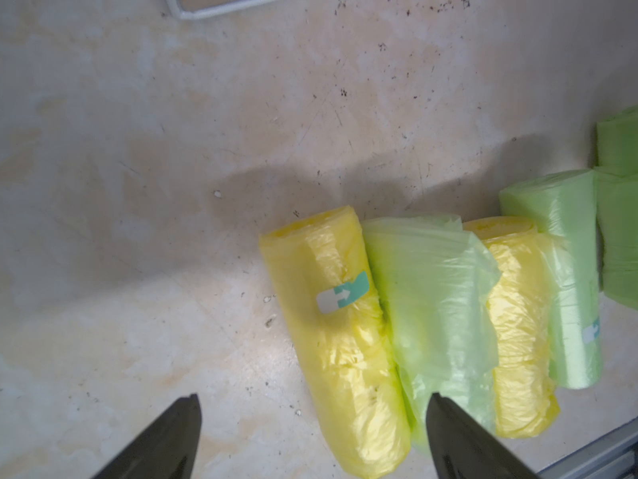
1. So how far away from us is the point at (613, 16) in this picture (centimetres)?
20.2 cm
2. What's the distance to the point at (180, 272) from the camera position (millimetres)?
145 mm
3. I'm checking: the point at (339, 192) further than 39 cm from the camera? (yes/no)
No
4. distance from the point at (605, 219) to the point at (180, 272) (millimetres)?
300 mm
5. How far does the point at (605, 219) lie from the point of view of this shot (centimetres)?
21.2 cm
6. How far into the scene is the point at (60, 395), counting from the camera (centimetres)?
13.5 cm
